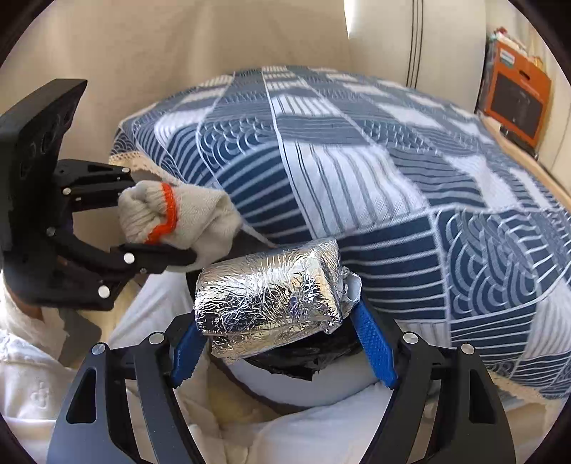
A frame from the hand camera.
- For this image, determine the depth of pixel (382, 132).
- 0.170 m
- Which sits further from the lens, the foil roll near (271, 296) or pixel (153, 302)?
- Pixel (153, 302)
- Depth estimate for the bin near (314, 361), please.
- 0.156 m
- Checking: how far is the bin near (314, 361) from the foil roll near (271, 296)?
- 0.101 m
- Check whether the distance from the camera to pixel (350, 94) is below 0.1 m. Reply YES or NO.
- NO
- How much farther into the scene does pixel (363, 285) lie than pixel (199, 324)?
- 0.053 m
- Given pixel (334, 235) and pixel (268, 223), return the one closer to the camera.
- Pixel (334, 235)
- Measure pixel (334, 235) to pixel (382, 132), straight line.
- 0.121 m
